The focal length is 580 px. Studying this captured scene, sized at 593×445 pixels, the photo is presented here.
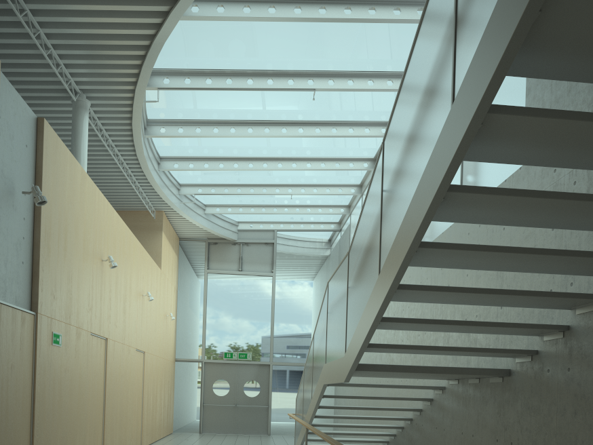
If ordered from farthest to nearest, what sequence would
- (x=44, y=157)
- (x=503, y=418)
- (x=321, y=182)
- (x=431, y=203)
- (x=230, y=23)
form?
(x=321, y=182), (x=230, y=23), (x=44, y=157), (x=503, y=418), (x=431, y=203)

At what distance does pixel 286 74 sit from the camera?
31.1ft

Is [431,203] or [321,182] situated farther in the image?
[321,182]

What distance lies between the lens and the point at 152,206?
14232mm

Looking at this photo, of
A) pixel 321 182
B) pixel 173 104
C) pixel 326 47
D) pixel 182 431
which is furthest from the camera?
pixel 182 431

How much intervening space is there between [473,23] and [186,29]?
622 centimetres

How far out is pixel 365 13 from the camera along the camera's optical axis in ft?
25.9

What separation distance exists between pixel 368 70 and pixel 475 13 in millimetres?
6906

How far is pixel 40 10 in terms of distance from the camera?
7.12 meters

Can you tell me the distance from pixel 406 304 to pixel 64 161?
527cm

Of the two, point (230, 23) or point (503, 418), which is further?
point (230, 23)

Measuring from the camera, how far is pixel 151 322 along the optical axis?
1272 cm

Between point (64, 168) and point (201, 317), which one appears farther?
point (201, 317)

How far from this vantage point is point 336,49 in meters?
8.92

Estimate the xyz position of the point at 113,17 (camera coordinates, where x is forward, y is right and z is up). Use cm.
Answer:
(718, -197, 211)

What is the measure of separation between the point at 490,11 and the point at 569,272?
6.69 feet

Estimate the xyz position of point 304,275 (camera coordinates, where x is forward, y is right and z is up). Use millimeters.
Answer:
(17400, 228, -1530)

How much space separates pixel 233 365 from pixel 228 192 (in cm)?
521

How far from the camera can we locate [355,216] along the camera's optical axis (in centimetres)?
1541

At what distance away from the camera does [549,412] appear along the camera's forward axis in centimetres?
442

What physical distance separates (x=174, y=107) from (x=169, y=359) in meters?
7.34

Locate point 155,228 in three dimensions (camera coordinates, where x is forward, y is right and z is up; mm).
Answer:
(14412, -3384, -186)

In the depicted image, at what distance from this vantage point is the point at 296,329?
666 inches
